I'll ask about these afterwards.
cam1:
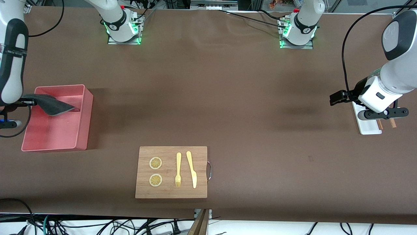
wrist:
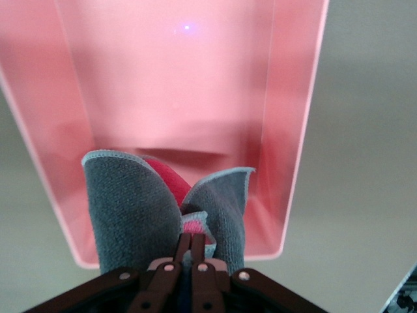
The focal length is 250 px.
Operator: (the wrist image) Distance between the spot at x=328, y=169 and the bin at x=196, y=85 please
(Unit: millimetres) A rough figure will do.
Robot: roughly 225 millimeters
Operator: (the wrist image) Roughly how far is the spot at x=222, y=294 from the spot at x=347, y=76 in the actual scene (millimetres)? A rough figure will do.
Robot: roughly 299 millimeters
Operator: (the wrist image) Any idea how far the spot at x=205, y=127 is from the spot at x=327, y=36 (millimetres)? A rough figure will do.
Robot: roughly 172 millimeters
